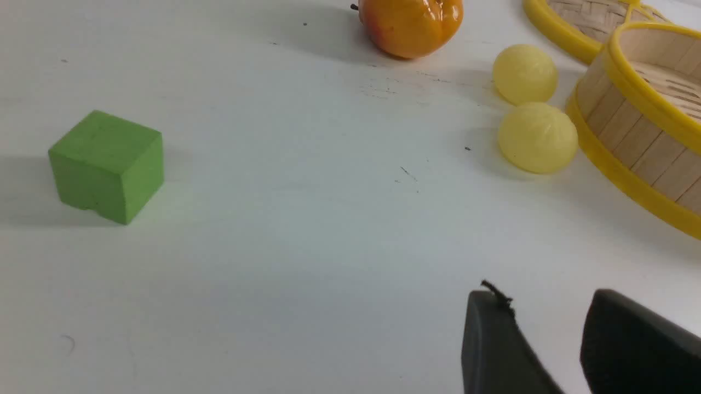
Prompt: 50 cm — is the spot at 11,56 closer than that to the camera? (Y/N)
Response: Y

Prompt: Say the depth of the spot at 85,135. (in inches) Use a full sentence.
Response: In camera coordinates, the spot at 85,135 has a depth of 8.8 in.

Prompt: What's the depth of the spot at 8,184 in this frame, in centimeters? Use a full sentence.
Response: Relative to the camera, the spot at 8,184 sits at a depth of 23.7 cm.

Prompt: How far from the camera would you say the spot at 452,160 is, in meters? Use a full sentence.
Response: The spot at 452,160 has a depth from the camera of 0.335 m.

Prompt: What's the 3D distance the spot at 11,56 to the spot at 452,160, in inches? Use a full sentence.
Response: The spot at 452,160 lies at a distance from the spot at 11,56 of about 11.1 in.

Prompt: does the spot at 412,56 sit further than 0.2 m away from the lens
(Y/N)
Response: Y

